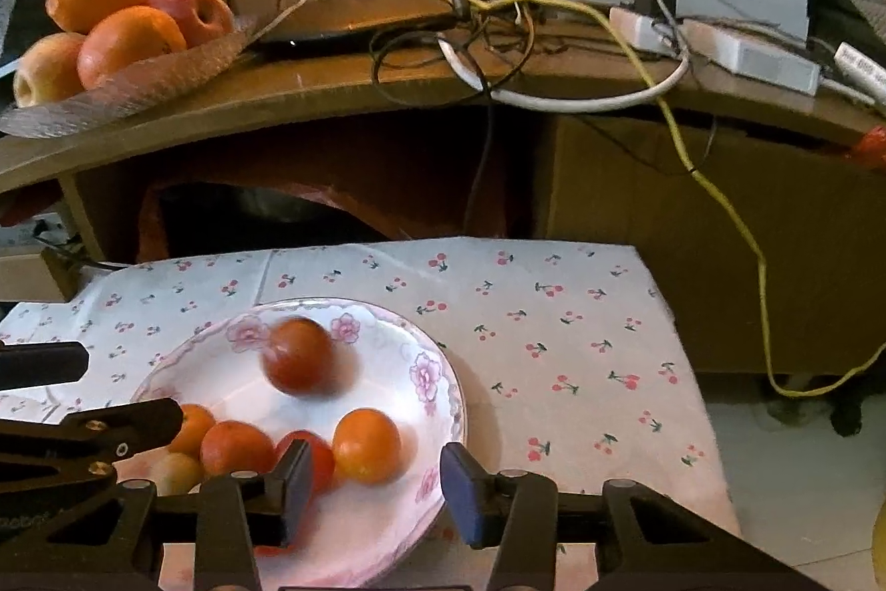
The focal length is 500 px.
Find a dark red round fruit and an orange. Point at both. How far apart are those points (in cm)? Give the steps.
Dark red round fruit: at (299, 354), depth ≈ 25.4 cm
Orange: at (367, 446), depth ≈ 21.6 cm
Offset across the image ≈ 5.3 cm
Depth offset = 25.4 − 21.6 = 3.8 cm
Distance = √(offset across the image² + depth offset²) = √(5.3² + 3.8²) = 6.5 cm
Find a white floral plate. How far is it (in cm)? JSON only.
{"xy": [441, 390], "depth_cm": 23.5}
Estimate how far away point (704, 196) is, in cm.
30.0
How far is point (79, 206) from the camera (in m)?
0.387
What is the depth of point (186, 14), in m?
0.319
